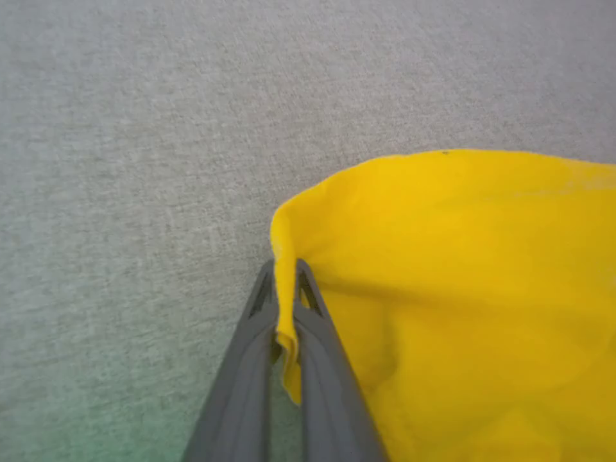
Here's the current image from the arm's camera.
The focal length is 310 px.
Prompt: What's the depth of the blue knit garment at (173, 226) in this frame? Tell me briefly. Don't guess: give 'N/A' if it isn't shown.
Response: N/A

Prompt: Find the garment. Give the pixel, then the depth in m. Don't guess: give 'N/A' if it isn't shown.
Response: (464, 289), 0.111 m

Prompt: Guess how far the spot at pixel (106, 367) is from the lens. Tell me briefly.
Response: Roughly 0.082 m from the viewpoint.

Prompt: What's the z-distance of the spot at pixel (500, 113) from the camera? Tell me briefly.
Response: Looks like 0.164 m.

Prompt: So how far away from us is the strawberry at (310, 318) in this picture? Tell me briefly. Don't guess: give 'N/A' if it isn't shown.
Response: N/A

